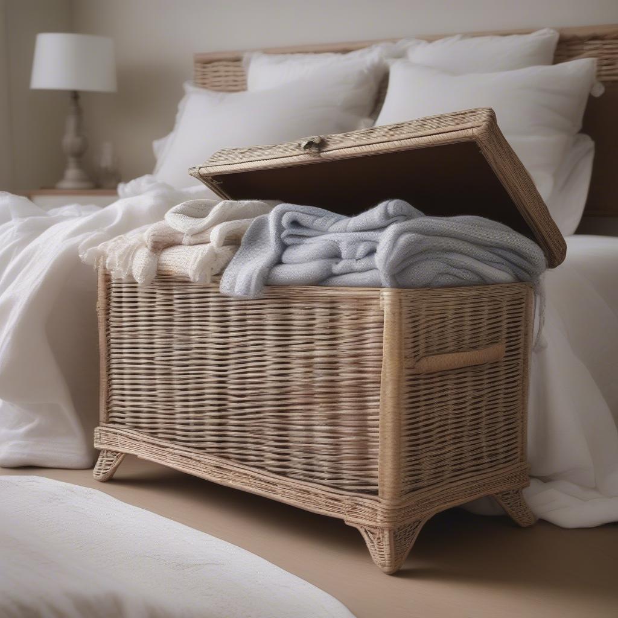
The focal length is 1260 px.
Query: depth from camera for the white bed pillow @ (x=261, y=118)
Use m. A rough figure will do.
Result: Approximately 3.7 m
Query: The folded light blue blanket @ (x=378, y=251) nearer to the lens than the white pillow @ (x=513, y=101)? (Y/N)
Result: Y
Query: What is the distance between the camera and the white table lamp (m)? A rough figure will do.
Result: Approximately 4.6 m
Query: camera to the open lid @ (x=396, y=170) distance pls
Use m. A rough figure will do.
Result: Approximately 2.6 m
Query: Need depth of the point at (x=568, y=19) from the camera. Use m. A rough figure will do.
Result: Approximately 3.8 m
